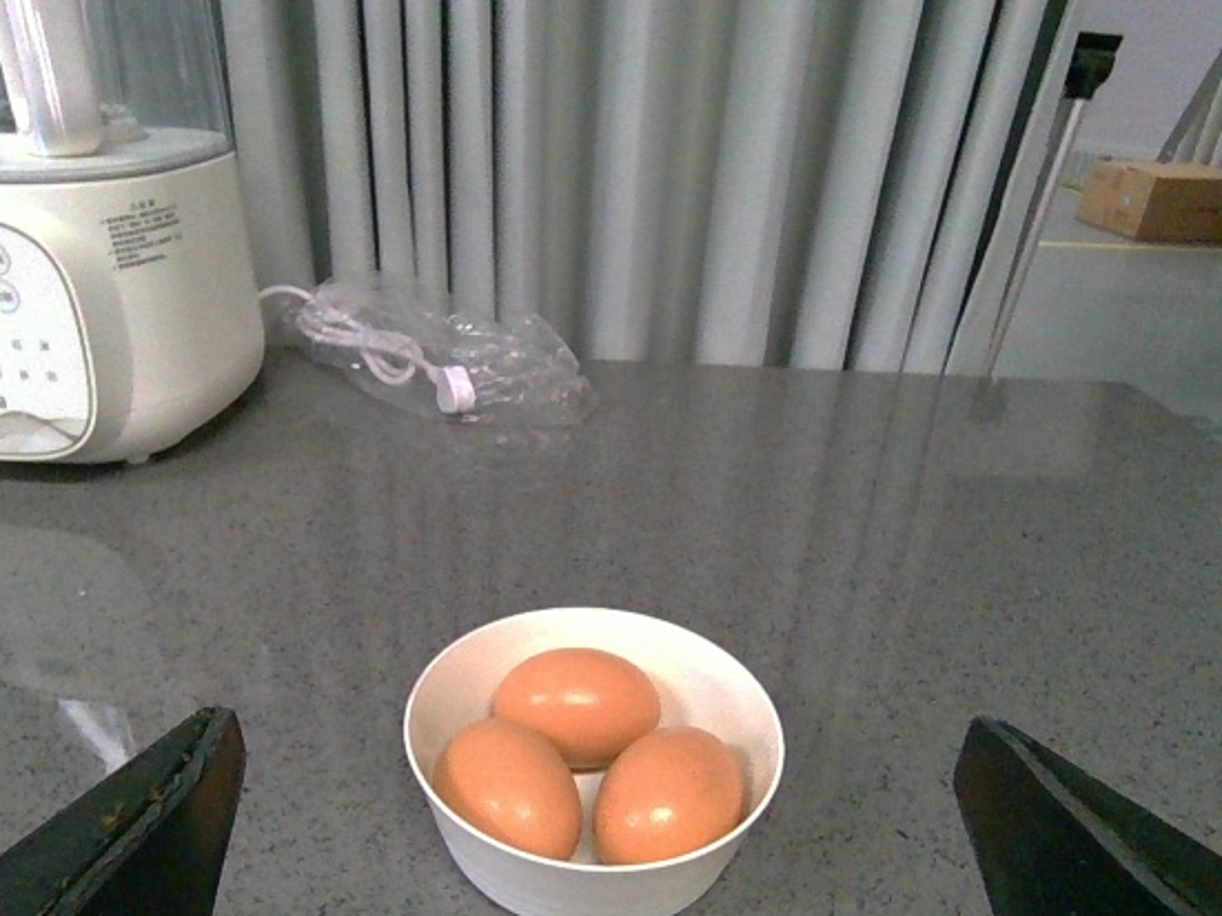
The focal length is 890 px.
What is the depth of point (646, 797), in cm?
25.5
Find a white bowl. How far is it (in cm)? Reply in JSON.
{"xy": [706, 688], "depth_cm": 30.9}
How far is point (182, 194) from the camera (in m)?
0.484
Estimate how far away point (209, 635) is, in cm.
39.4
